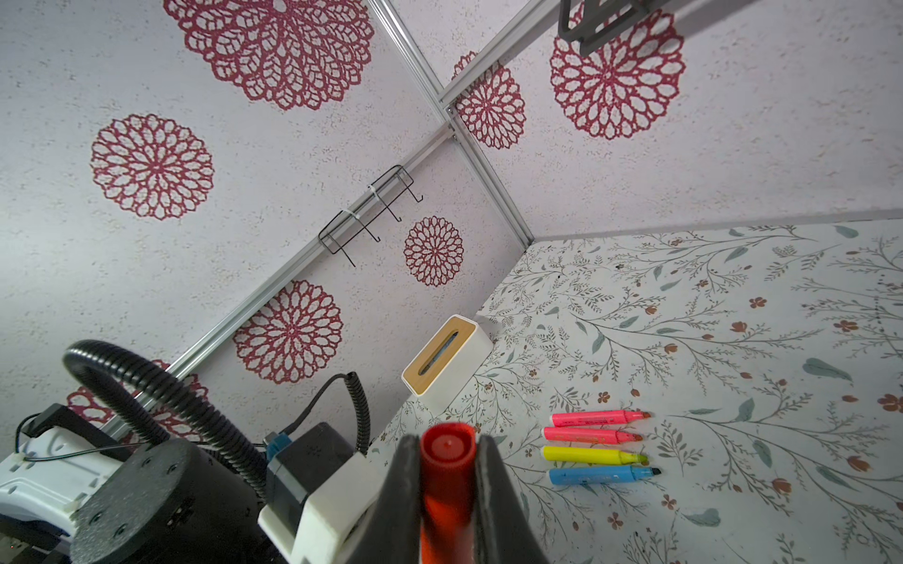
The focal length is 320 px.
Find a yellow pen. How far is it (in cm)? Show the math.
Location: (609, 457)
Edge pixels: (542, 453), (647, 459)
Size in the image = √((647 − 542)² + (459 − 453)²) = 105 px
Real size ≈ 11.7 cm
Distance = focal length × real size / size in the image = 320 × 11.7 / 105 = 35.7 cm
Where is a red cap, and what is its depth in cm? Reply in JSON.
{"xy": [449, 439], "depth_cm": 8.9}
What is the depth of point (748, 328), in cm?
37.1
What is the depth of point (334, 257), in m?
0.706
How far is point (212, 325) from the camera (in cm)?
60.6
